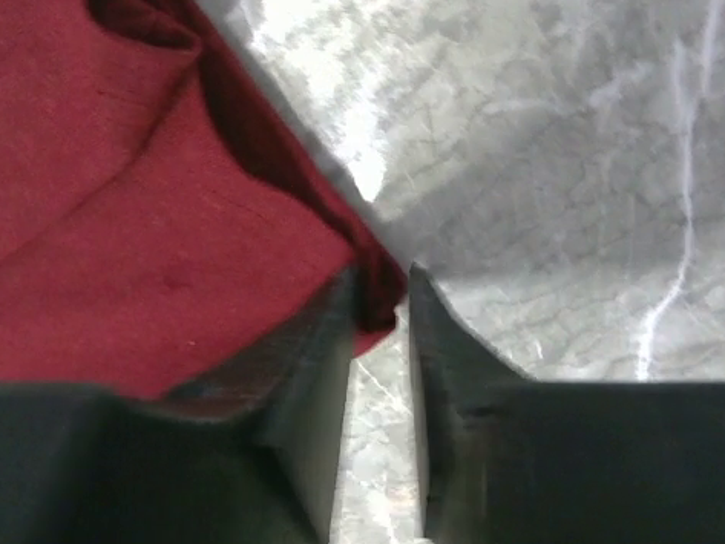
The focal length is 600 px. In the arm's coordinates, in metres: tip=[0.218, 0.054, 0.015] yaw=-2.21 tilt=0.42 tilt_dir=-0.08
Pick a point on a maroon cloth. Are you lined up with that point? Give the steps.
Maroon cloth: pixel (115, 215)
Where the gripper would land: (386, 269)
Offset right in the picture ≈ -0.071 m
Offset up in the picture ≈ 0.011 m
Picture right, in the arm's axes = (cos(yaw), sin(yaw)) = (cos(-2.21), sin(-2.21)) = (-0.597, -0.803)
Picture up, in the arm's axes = (-sin(yaw), cos(yaw)) = (0.803, -0.597)
Move = offset right * picture right + offset up * picture up = -0.071 * (-0.597, -0.803) + 0.011 * (0.803, -0.597) = (0.051, 0.050) m
Target = tip + move = (0.218, 0.054) + (0.051, 0.050) = (0.269, 0.104) m
Distance to move = sqrt(0.051^2 + 0.050^2) = 0.071 m
Lined up (within 0.02 m)? 0.071 >= 0.02, so no
